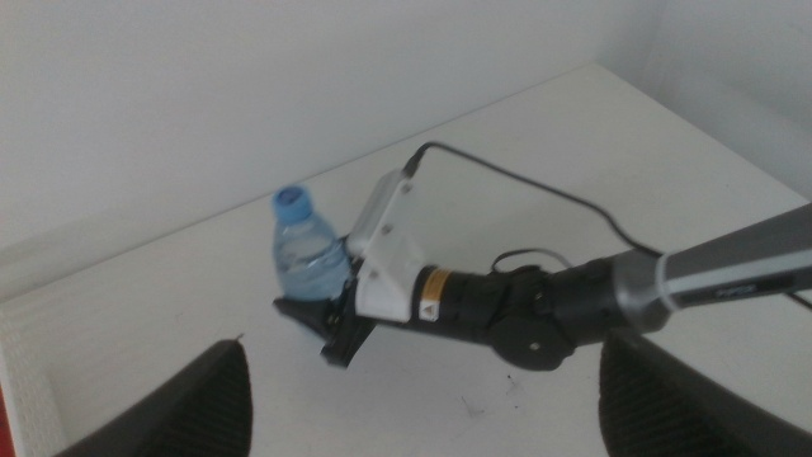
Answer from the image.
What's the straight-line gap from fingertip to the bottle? About 0.347 m.
